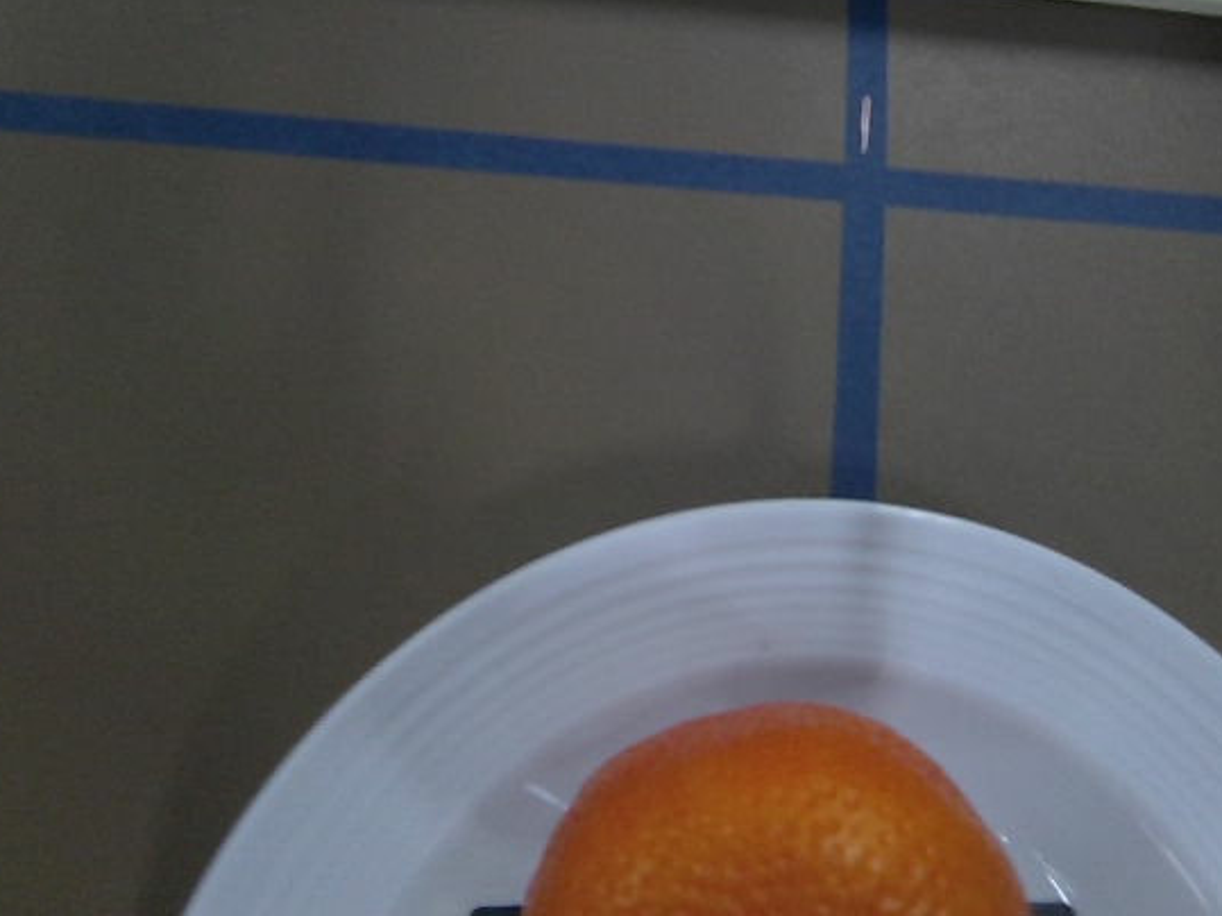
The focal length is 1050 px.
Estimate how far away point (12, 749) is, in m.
0.207
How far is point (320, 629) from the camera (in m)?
0.215
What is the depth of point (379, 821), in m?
0.176
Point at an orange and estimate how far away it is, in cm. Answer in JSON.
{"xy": [785, 808], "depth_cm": 13.6}
